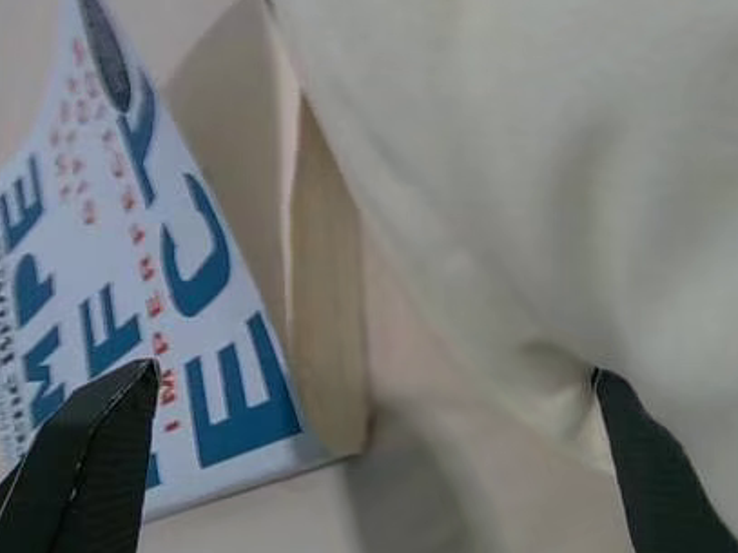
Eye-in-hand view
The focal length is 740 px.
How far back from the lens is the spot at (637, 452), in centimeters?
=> I'd estimate 8.8 cm.
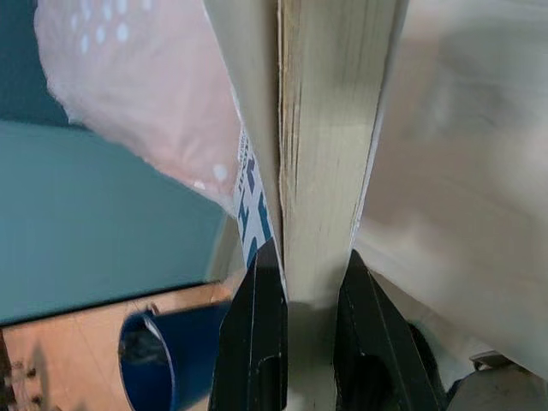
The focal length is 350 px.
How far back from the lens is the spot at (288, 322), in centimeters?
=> I'd estimate 7.5 cm.
